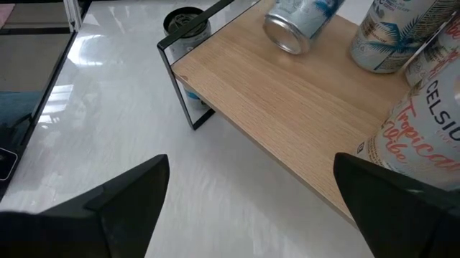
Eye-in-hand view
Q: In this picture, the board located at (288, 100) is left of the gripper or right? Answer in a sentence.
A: Measured against the claw, the board located at (288, 100) lies right.
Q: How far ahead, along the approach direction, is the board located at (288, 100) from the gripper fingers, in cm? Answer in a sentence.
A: In the gripper's forward direction, the gap from the tips to the board located at (288, 100) measures 13.1 cm.
